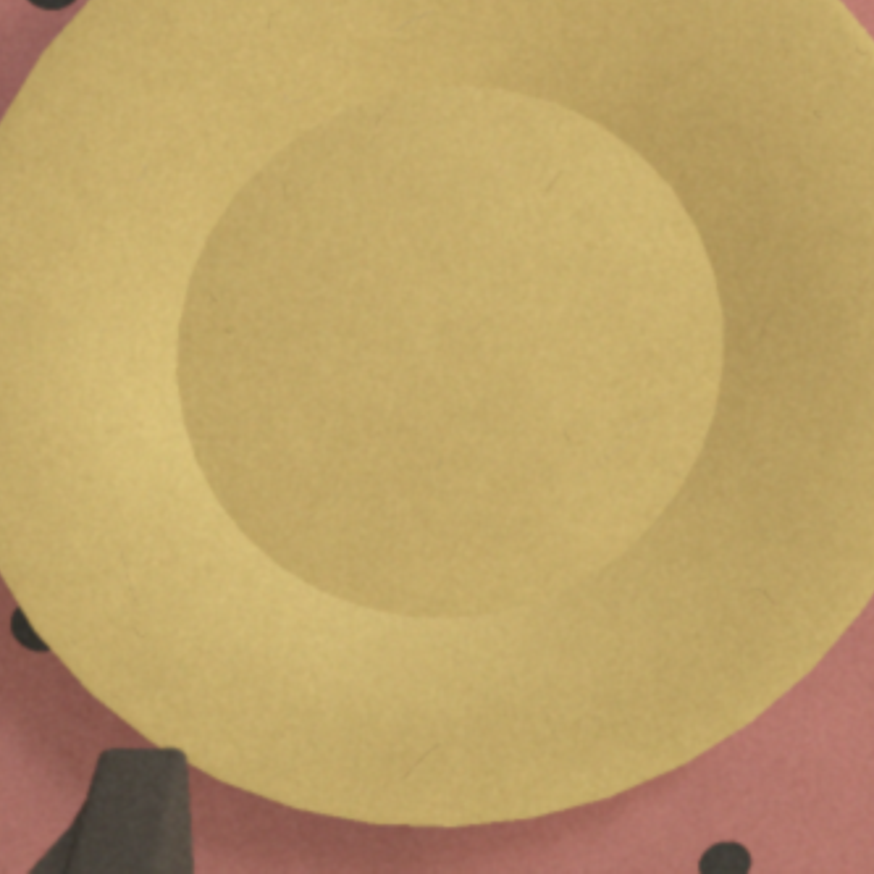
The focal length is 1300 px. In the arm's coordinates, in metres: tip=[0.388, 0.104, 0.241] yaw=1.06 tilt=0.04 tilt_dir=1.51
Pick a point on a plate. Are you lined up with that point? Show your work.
Plate: pixel (452, 353)
Spot straight below the gripper: (467, 326)
Error right in the picture: about -0.002 m
Error up in the picture: about -0.006 m
Picture right, in the arm's axes = (cos(yaw), sin(yaw)) = (cos(1.06), sin(1.06)) = (0.489, 0.872)
Picture up, in the arm's axes = (-sin(yaw), cos(yaw)) = (-0.872, 0.489)
Move = error right * picture right + error up * picture up = -0.002 * (0.489, 0.872) + (-0.006) * (-0.872, 0.489) = (0.004, -0.005) m
New position = tip + move = (0.388, 0.104) + (0.004, -0.005) = (0.392, 0.099) m
Distance to move = sqrt(0.004^2 + (-0.005)^2) = 0.006 m
Lined up (within 0.02 m)? 0.006 < 0.02, so yes
